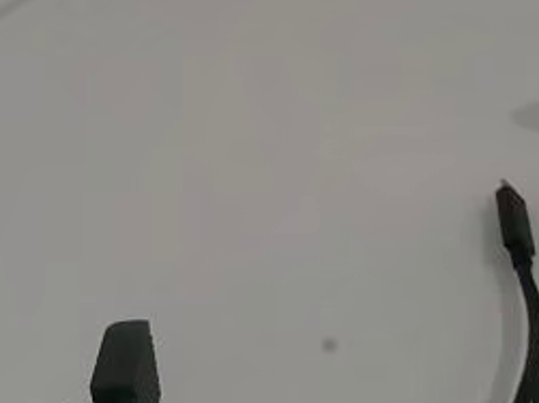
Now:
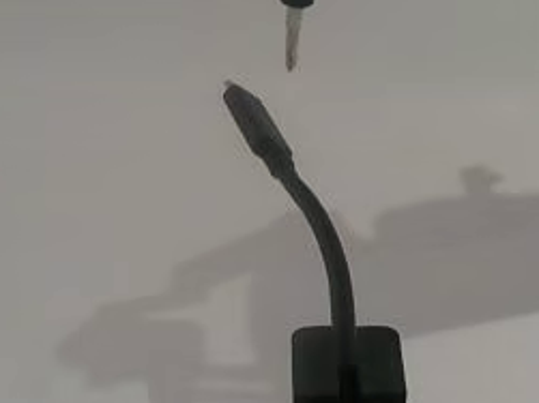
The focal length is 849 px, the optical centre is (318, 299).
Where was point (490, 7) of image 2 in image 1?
out of view
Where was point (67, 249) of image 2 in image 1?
[387, 142]
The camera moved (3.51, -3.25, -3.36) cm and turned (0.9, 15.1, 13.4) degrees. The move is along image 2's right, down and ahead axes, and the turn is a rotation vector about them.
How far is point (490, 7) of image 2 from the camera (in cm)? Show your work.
Same point in image 1: out of view, so can't triangulate
Depth by eye ≈ 45.3 cm
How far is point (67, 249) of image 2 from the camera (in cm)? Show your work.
Same point in image 1: (387, 142)
Lens distortion: small
Corrected for the turn = (387, 142) rotated by (-0.9, -15.1, -13.4) degrees = (126, 167)
Parallax in y = 167 - 249 = -82 px
Pixels from centre = 167 - 299 = -132 px
Depth = (focal length * move down - pixels from centre * move ahead) / parallax = (849 * (-3.25) - (-132) * (-3.36)) / (-82) = (-2759.25 - 443.52) / (-82) = -3202.77 / (-82) = 39.1 cm
